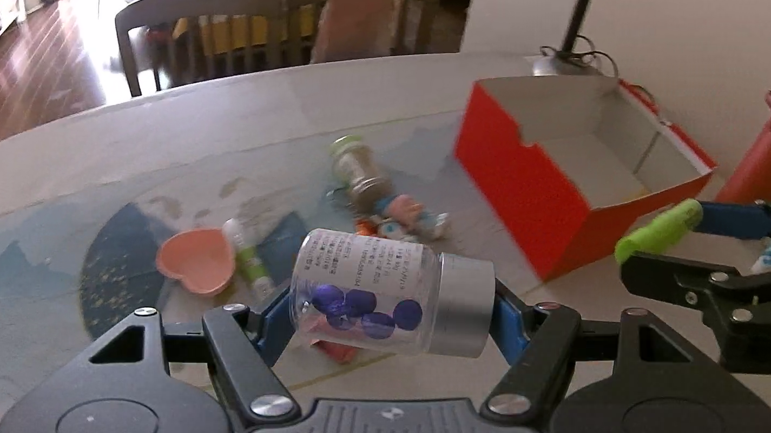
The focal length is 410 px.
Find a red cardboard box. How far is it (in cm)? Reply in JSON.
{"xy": [571, 157], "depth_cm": 54.3}
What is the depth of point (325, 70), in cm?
61.9
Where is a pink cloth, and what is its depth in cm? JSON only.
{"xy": [357, 11], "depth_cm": 100.8}
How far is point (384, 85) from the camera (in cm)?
60.5
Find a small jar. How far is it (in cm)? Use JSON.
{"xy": [357, 291], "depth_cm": 11.8}
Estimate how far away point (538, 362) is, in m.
0.074
